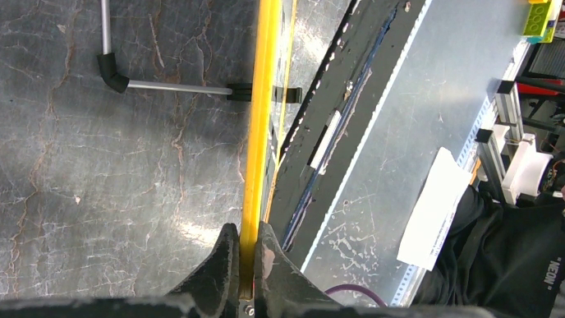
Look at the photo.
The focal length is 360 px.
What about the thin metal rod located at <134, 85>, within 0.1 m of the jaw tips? no
